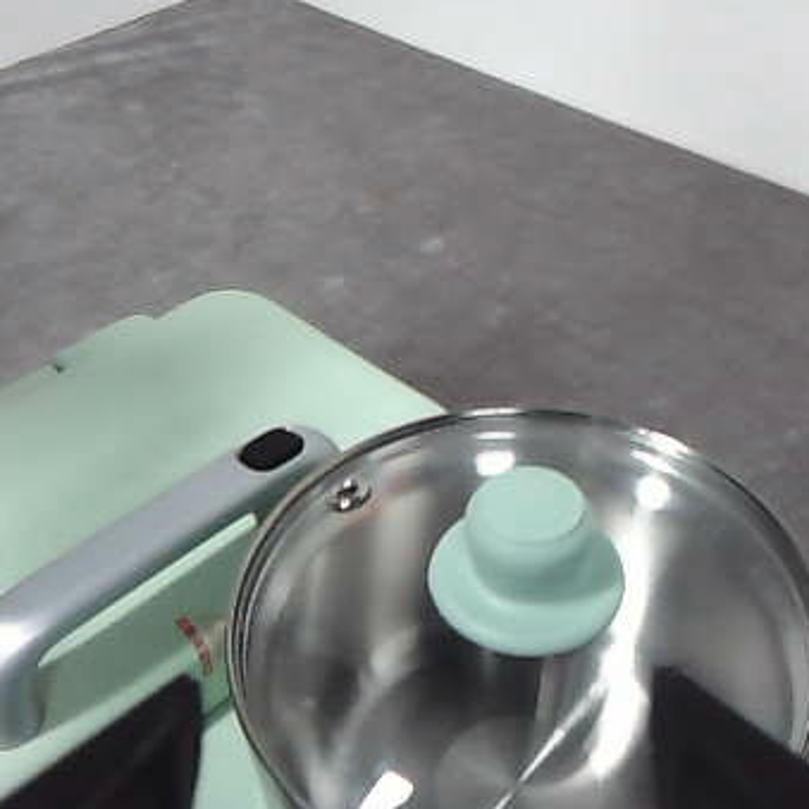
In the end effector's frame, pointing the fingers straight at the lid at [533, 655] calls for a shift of 26 millimetres right and 66 millimetres down.
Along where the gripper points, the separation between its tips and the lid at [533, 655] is 117 millimetres.
